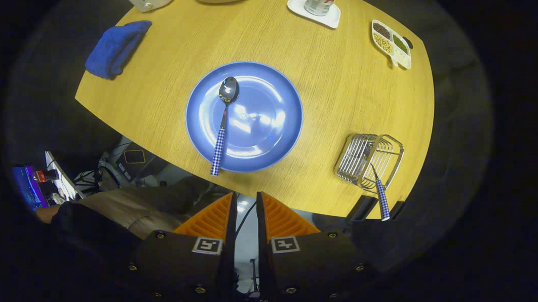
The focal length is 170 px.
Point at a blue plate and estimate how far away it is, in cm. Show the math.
Pixel: (275, 93)
Edge pixels: (186, 117), (302, 117)
Size in pixels = 302 − 186 = 116 px
Physical size ≈ 20.4 cm
Distance from the camera = focal length × physical size / size in pixels = 170 × 20.4 / 116 = 29.9 cm
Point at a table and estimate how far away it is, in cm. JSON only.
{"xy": [164, 73], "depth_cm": 31.3}
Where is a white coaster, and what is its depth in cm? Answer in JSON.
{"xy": [326, 19], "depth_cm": 29.1}
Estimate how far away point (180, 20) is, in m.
0.314
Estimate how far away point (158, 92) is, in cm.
31.3
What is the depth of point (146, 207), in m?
0.266
